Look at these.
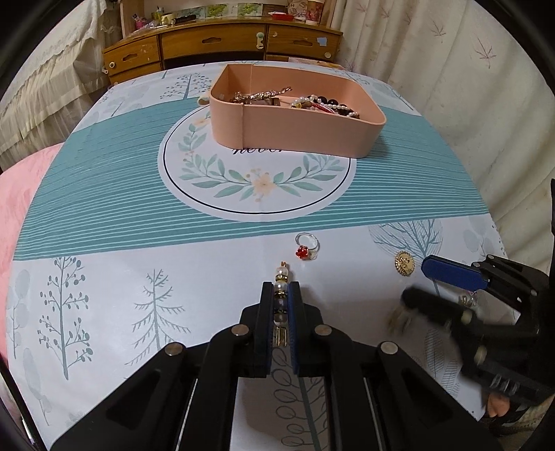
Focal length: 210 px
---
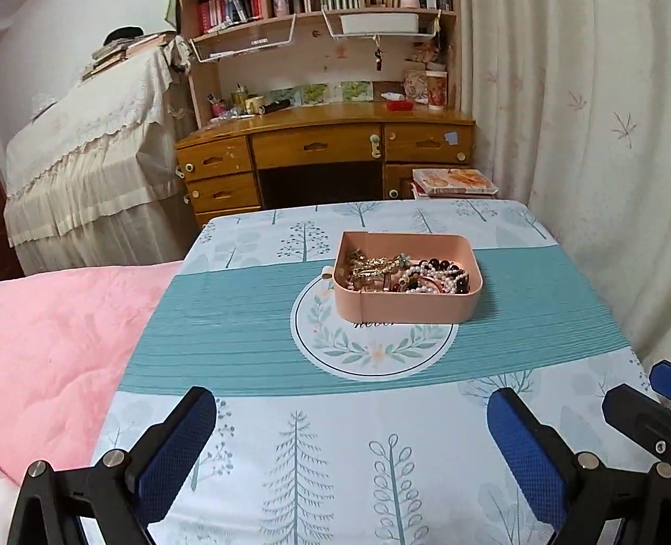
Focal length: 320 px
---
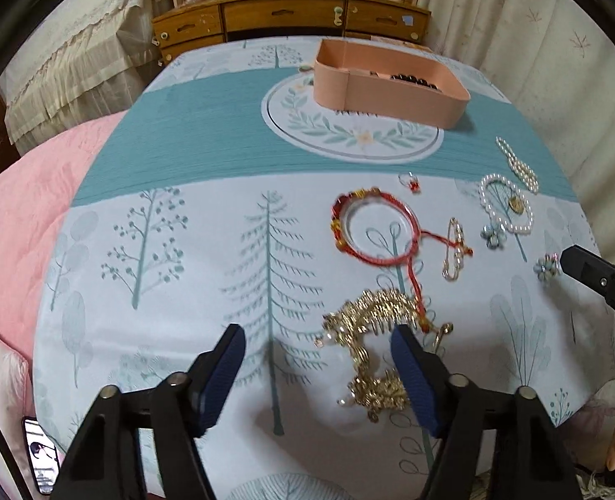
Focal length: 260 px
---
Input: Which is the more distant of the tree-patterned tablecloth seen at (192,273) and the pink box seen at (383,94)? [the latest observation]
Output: the pink box
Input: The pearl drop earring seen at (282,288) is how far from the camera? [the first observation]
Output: 12.5 cm
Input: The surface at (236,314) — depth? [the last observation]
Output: 14.8 cm
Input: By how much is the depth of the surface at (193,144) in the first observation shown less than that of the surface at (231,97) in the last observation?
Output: 7.1 cm
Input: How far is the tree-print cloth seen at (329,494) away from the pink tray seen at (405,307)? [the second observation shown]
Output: 21.3 cm
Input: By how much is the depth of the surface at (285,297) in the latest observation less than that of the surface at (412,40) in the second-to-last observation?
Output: 109.1 cm
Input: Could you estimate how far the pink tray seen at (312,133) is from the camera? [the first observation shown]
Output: 17.6 cm
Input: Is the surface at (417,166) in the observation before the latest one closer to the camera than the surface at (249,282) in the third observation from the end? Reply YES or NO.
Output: NO
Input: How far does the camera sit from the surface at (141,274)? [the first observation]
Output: 12.5 cm
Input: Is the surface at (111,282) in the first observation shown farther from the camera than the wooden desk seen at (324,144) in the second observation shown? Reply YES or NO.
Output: NO
